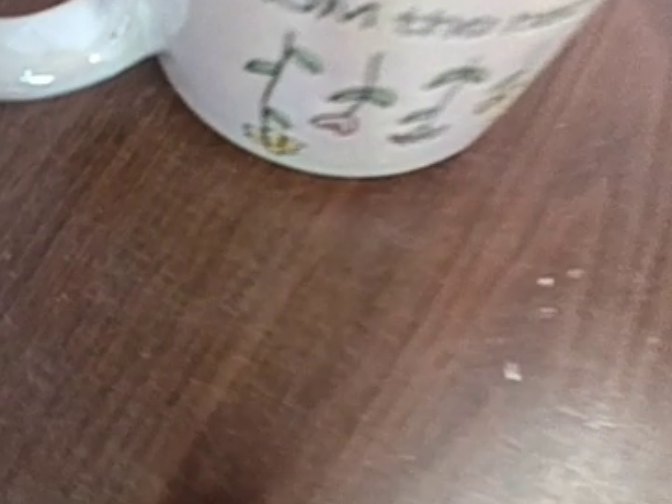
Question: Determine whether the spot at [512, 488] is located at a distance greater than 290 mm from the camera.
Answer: No

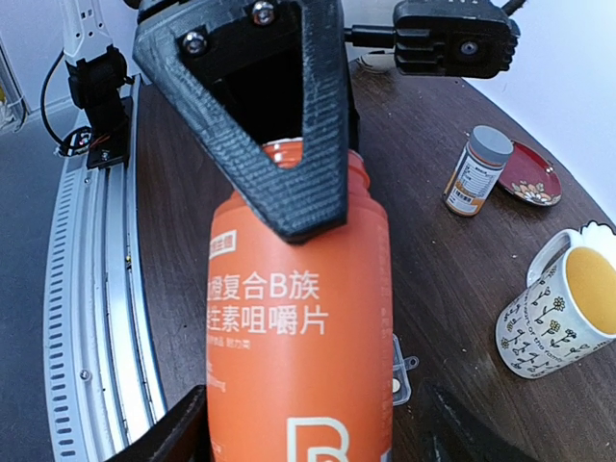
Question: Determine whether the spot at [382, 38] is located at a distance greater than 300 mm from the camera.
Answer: No

